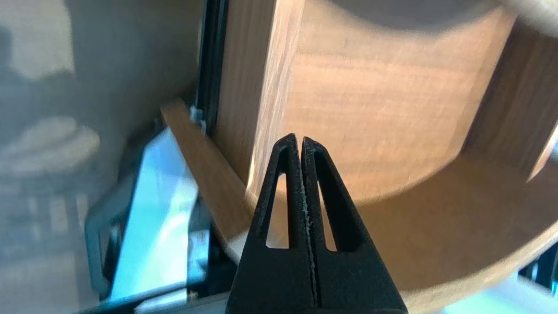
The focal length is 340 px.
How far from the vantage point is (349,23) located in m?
0.213

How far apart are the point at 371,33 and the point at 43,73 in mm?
593

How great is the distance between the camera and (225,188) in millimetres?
161

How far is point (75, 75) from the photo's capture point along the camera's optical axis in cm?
60.3

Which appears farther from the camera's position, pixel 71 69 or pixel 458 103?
pixel 71 69

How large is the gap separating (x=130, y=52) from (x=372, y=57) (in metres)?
0.538

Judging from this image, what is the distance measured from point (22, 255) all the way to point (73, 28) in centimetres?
47.5

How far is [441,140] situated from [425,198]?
0.055 metres

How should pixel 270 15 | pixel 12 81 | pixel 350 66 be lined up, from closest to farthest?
pixel 270 15
pixel 350 66
pixel 12 81

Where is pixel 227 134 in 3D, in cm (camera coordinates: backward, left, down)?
(-17.6, 2.6, -1.1)

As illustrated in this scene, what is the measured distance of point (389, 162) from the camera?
0.279 m

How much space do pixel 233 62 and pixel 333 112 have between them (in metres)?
0.092

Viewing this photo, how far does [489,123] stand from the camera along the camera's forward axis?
1.005ft

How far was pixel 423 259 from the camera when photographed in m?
0.227

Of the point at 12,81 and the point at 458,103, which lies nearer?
the point at 458,103

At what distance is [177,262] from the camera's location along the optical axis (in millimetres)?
566

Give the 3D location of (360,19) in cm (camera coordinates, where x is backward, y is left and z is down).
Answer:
(-21.4, -5.1, -8.7)

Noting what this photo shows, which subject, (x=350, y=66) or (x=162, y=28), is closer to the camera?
(x=350, y=66)

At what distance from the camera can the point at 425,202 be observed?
0.914ft

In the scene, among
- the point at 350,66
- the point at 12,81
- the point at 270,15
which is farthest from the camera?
the point at 12,81

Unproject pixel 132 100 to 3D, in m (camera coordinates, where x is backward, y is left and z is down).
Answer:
(-0.662, 0.288, -0.111)

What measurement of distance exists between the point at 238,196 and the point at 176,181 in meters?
0.362

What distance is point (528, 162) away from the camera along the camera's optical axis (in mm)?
285
